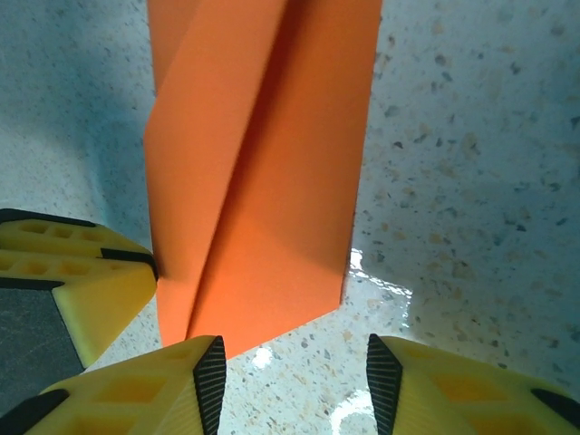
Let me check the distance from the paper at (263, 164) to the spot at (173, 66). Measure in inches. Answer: The spot at (173, 66) lies at a distance from the paper at (263, 164) of about 2.2 inches.
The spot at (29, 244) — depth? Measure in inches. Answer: In this image, the depth of the spot at (29, 244) is roughly 5.5 inches.
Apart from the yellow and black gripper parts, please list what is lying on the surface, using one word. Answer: Paper
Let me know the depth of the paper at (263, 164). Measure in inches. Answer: The paper at (263, 164) sits 4.6 inches from the camera.
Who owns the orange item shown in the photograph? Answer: The owner of the orange item cannot be determined from the photograph.
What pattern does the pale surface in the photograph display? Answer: The surface is speckled with small, irregular flecks in brown and grey tones.
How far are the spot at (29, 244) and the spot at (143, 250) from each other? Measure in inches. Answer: Taking depth into account, the spot at (29, 244) and the spot at (143, 250) are 1.7 inches apart.
